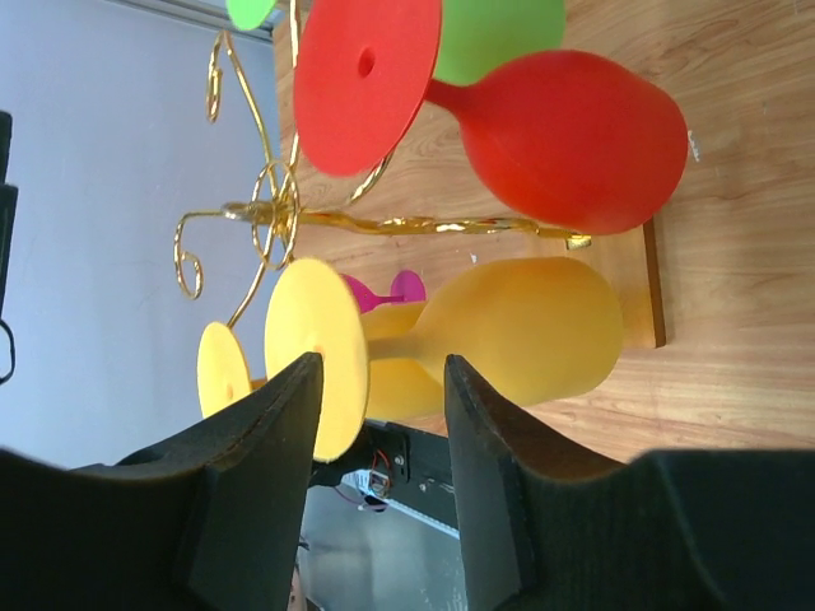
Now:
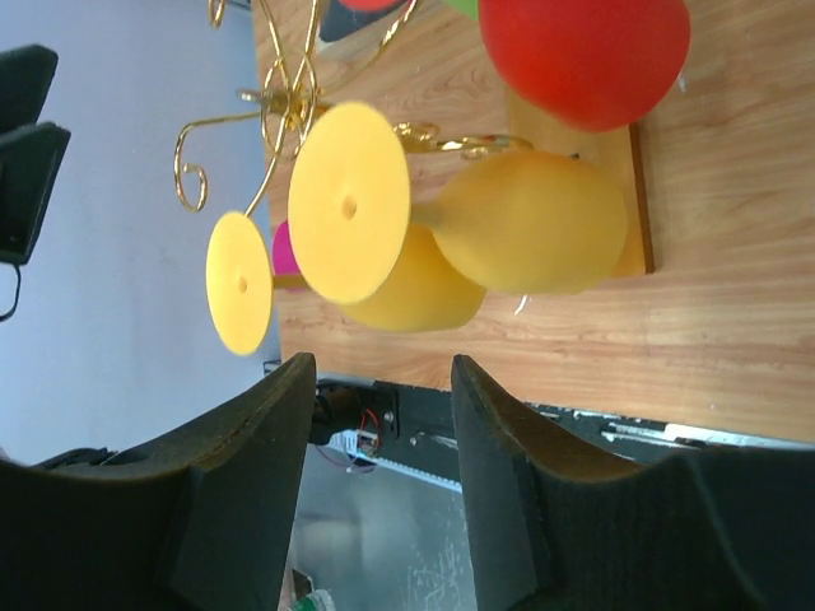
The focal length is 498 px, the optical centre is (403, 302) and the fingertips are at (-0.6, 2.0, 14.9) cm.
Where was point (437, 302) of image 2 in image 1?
[427, 398]
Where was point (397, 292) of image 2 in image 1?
[388, 390]
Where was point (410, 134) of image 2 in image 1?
[405, 224]
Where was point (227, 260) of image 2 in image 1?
[215, 366]
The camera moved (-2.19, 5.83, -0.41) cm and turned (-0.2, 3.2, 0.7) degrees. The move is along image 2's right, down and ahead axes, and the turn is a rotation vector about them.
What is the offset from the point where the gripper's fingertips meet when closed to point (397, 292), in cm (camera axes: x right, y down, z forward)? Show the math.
In image 1: (388, 390)
Lens distortion: small
Corrected for the turn = (388, 390) rotated by (0.2, -3.2, -0.7) degrees = (361, 389)
Parallax in y = 389 − 292 = 97 px
Pixels from centre = 389 − 302 = 87 px
Depth = (focal length × move down − pixels from centre × move ahead) / parallax = (498 × 5.83 − 87 × (-0.41)) / 97 = (2903.34 − (-35.67)) / 97 = 2939.01 / 97 = 30.3 cm
Right of the camera = (x − centre x) × depth / focal length = (397 − 403) × 30.3 / 498 = -0.4 cm
Down from the camera = (y − centre y) × depth / focal length = (292 − 302) × 30.3 / 498 = -0.6 cm
From the fingertips = (right, down, depth) − fingertips = (-0.4, -0.6, 30.3) − (-0.6, 2.0, 14.9) = (0.2, -2.6, 15.4) cm
Between the fingers? no
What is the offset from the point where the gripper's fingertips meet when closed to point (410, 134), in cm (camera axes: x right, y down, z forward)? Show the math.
In image 1: (405, 224)
Lens distortion: small
Corrected for the turn = (405, 224) rotated by (0.2, -3.2, -0.7) degrees = (376, 222)
Parallax in y = 222 − 134 = 88 px
Pixels from centre = 222 − 302 = -80 px
Depth = (focal length × move down − pixels from centre × move ahead) / parallax = (498 × 5.83 − (-80) × (-0.41)) / 88 = (2903.34 − 32.8) / 88 = 2870.54 / 88 = 32.6 cm
Right of the camera = (x − centre x) × depth / focal length = (410 − 403) × 32.6 / 498 = 0.5 cm
Down from the camera = (y − centre y) × depth / focal length = (134 − 302) × 32.6 / 498 = -11.0 cm
From the fingertips = (right, down, depth) − fingertips = (0.5, -11.0, 32.6) − (-0.6, 2.0, 14.9) = (1.1, -13.0, 17.7) cm
Between the fingers? no
